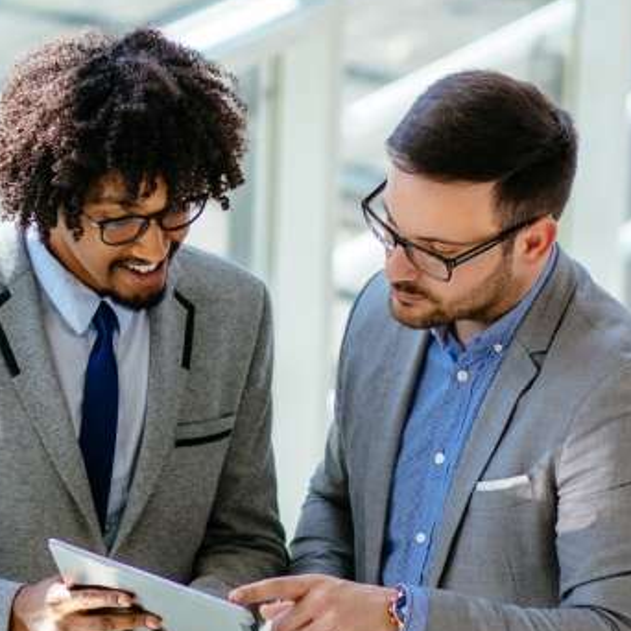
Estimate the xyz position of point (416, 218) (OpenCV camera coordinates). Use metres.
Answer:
(0.13, -0.12, 2.86)

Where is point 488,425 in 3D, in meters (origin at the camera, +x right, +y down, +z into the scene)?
(0.22, 0.14, 2.86)

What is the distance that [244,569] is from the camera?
2.99 m

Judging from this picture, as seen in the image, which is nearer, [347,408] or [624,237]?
[347,408]

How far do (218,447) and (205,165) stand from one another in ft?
1.23

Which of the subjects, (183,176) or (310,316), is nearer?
(183,176)

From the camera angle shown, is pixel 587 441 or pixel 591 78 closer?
pixel 587 441

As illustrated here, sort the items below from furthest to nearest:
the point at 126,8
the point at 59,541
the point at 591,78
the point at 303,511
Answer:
the point at 591,78, the point at 126,8, the point at 303,511, the point at 59,541

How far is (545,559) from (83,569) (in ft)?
1.94

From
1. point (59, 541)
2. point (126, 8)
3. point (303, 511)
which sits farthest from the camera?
point (126, 8)

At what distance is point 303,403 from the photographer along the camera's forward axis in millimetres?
7597

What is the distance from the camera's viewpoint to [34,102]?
289 centimetres

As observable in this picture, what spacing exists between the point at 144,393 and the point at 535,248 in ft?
1.76

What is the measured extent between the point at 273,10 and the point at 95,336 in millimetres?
4268

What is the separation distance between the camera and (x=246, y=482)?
3036mm

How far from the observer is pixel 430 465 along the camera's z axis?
116 inches

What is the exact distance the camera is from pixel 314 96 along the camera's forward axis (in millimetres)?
7326

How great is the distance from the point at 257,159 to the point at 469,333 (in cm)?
462

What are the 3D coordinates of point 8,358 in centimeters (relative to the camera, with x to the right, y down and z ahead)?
(-39, 5, 284)

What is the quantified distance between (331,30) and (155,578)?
185 inches

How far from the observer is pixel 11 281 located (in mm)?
2868

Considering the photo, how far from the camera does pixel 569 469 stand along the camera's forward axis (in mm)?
2774

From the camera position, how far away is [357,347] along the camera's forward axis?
3.09m
